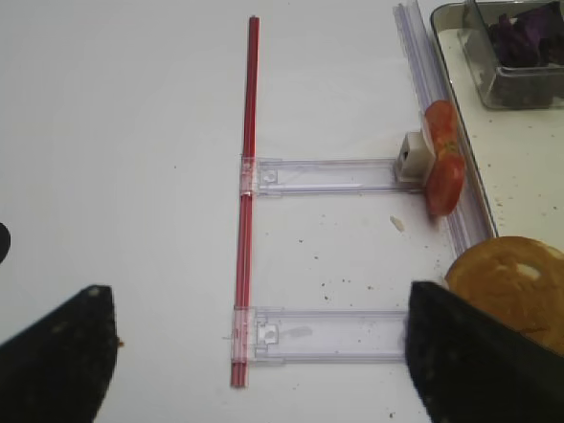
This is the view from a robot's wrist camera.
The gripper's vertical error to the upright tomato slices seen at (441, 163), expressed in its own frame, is 27 millimeters down.
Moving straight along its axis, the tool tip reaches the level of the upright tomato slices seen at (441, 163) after 234 millimeters.
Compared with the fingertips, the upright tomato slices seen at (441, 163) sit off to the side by 137 millimeters right.
